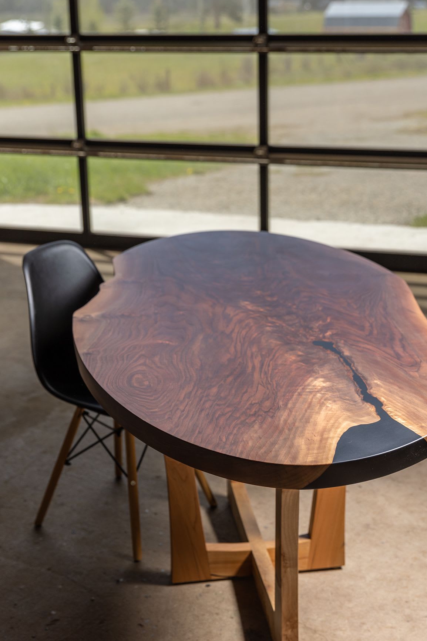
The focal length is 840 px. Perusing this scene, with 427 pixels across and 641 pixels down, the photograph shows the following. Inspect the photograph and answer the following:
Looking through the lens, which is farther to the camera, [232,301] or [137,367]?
[232,301]

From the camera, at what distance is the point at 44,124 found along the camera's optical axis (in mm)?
5630

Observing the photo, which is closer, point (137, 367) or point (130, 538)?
point (137, 367)

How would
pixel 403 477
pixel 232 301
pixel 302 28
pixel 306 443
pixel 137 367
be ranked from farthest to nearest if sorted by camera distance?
1. pixel 302 28
2. pixel 403 477
3. pixel 232 301
4. pixel 137 367
5. pixel 306 443

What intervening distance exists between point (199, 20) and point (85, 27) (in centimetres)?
77

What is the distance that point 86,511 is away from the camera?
2.70m

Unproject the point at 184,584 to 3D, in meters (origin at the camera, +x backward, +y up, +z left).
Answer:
(-2.34, -0.73, 0.08)

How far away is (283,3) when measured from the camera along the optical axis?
4.89 metres

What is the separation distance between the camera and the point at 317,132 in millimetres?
5012

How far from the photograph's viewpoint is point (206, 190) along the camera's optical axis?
5.33 metres

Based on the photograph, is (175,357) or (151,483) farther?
(151,483)

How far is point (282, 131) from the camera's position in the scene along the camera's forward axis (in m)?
5.07

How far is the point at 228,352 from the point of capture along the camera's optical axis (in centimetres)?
194

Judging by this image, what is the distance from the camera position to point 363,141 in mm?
4937

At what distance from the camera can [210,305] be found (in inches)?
89.7

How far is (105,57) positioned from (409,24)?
1901 mm

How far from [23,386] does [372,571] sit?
181cm

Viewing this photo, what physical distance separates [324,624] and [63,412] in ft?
5.10

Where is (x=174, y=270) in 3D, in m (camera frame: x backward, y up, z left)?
(-2.63, 0.16, 0.12)

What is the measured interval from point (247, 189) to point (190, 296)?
300cm

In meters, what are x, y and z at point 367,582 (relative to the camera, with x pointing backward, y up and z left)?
(-2.32, -0.72, -0.43)

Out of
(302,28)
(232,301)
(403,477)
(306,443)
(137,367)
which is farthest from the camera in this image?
(302,28)

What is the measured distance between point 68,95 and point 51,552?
3.73 meters
